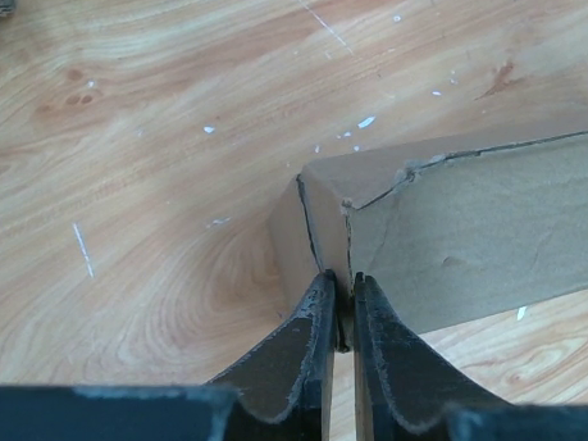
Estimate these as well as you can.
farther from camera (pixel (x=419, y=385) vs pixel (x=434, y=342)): Pixel (x=434, y=342).
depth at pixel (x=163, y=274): 23.4 cm.
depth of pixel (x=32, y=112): 23.5 cm.
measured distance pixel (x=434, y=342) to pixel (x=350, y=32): 14.8 cm.
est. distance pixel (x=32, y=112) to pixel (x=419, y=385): 21.1 cm.
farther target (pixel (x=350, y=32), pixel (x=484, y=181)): Pixel (x=350, y=32).
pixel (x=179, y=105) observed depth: 24.3 cm.
